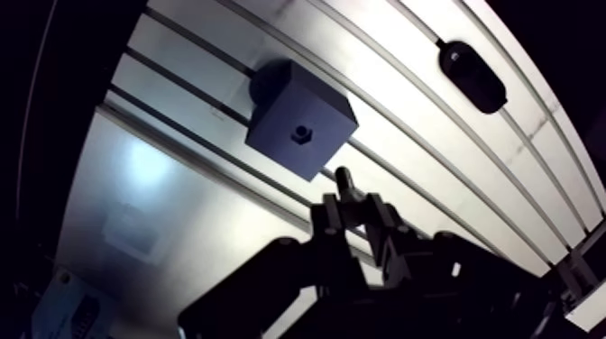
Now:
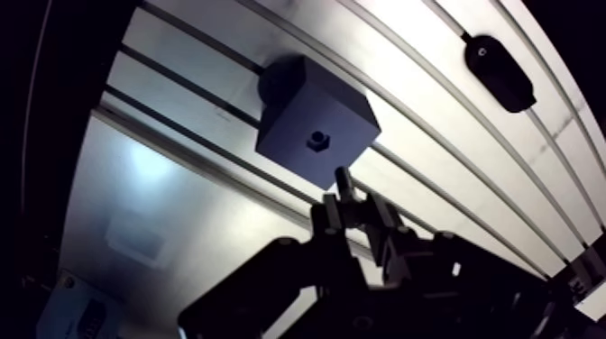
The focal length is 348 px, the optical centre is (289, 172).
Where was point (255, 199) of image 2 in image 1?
[246, 195]
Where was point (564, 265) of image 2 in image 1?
[548, 268]
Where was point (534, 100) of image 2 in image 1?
[505, 101]
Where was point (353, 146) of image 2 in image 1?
[333, 139]
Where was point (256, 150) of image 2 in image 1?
[246, 142]
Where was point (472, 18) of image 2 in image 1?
[446, 26]
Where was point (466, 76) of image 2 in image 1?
[441, 79]
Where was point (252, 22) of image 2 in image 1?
[245, 30]
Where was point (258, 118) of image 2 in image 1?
[249, 117]
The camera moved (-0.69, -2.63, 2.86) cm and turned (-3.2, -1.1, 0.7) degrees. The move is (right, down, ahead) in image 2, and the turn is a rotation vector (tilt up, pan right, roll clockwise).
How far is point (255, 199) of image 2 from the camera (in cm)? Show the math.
Match in image 1: (246, 195)
Lens distortion: small
Corrected for the turn = (246, 195) rotated by (3.2, 1.1, -0.7) degrees = (253, 176)
Shift in y = 176 - 199 = -23 px
Pixels from centre = 176 - 172 = 4 px
Depth = (focal length * move down - pixels from centre * move ahead) / shift = (348 * (-2.63) - 4 * 2.86) / (-23) = (-915.24 - 11.44) / (-23) = -926.68 / (-23) = 40.3 cm
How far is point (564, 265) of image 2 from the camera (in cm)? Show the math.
Match in image 1: (548, 268)
Lens distortion: too large to triangulate
Depth by eye: about 50.0 cm
